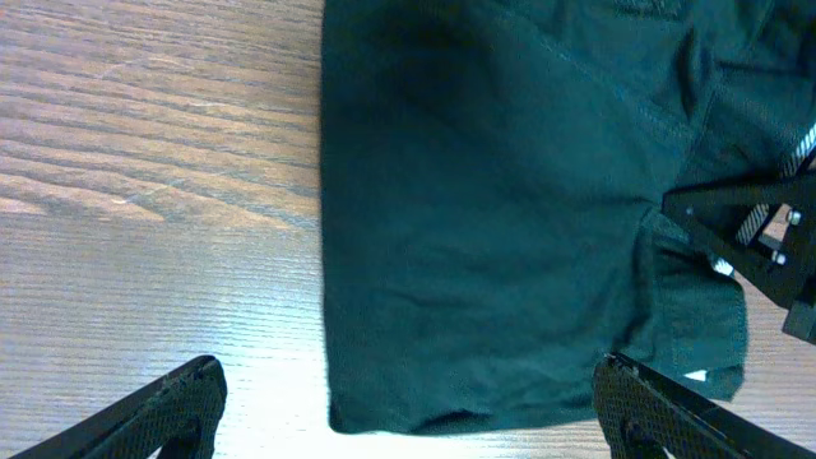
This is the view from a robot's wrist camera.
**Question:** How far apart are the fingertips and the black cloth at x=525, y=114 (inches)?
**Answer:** Roughly 8.4 inches.

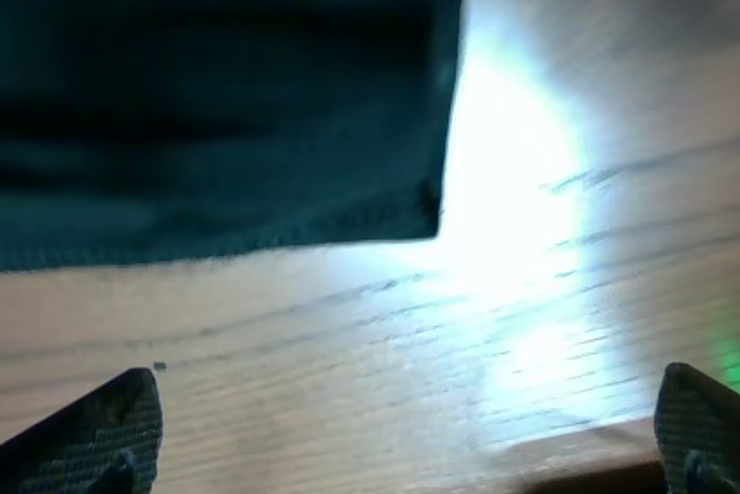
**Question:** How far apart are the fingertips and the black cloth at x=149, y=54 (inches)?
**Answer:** Roughly 3.3 inches.

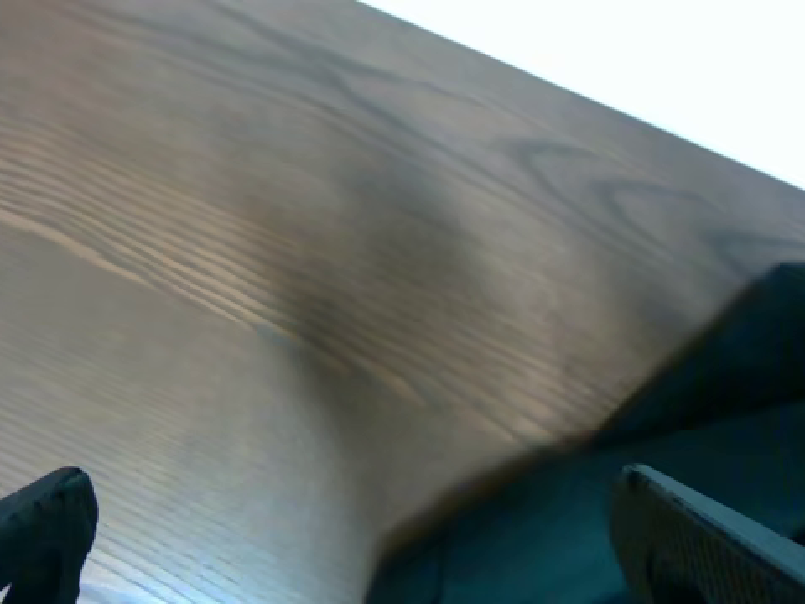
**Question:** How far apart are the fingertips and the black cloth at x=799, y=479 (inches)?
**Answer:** Roughly 15.7 inches.

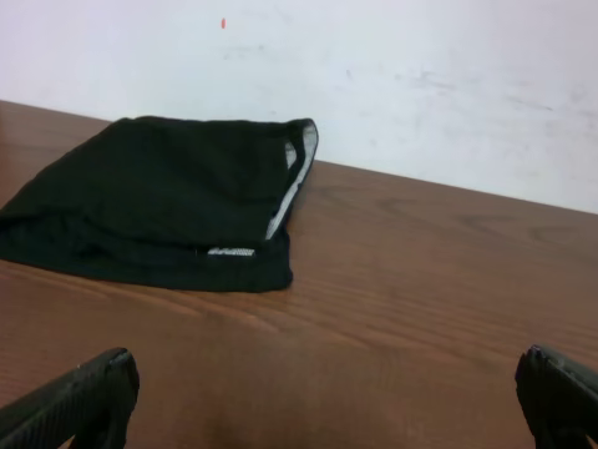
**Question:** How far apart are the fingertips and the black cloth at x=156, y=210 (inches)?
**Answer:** Roughly 12.2 inches.

